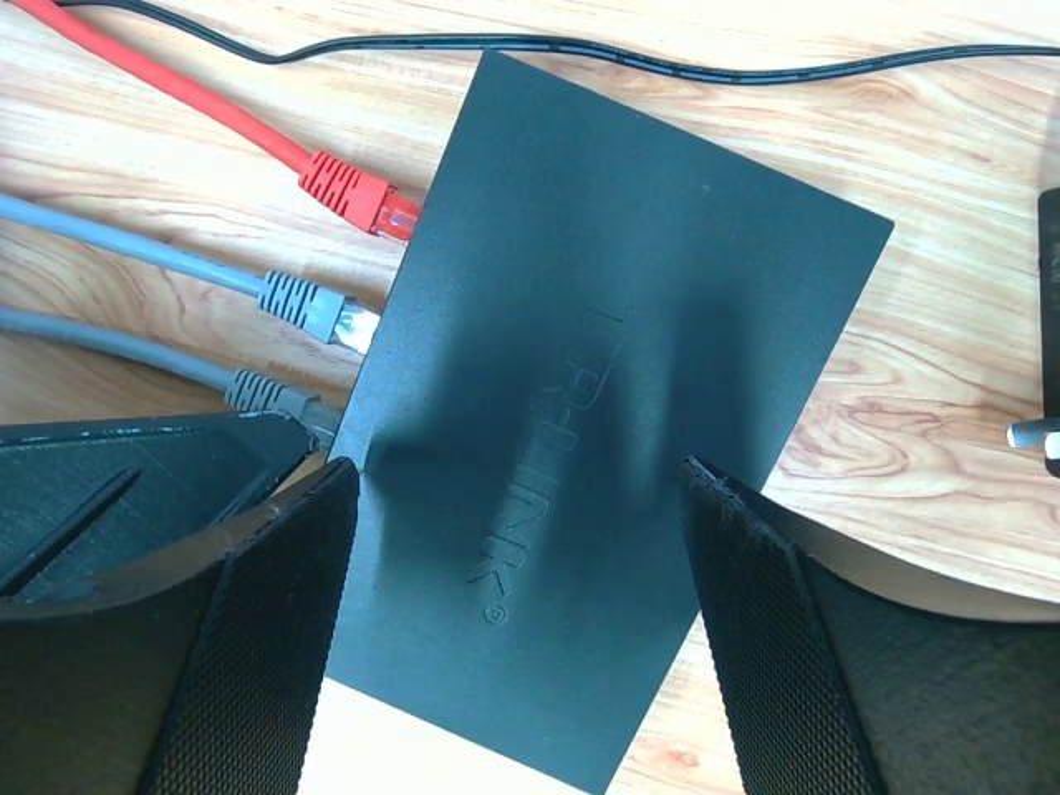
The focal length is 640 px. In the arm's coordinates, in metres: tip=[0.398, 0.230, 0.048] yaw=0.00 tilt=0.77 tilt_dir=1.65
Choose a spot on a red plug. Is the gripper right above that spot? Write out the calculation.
Red plug: at (351, 186)
Spot straight below the gripper: (519, 479)
Gap right in the picture ≈ -0.042 m
Gap up in the picture ≈ 0.070 m
Picture right, in the arm's axes = (cos(yaw), sin(yaw)) = (cos(0.00), sin(0.00)) = (1.000, 0.000)
Picture up, in the arm's axes = (-sin(yaw), cos(yaw)) = (0.000, 1.000)
Move = gap right × picture right + gap up × picture up = -0.042 × (1.000, 0.000) + 0.070 × (0.000, 1.000) = (-0.042, 0.070) m
New position = tip + move = (0.398, 0.230) + (-0.042, 0.070) = (0.356, 0.300) m
Distance to move = √((-0.042)² + 0.070²) = 0.082 m
Lined up (within 0.02 m)? 0.082 ≥ 0.02, so no
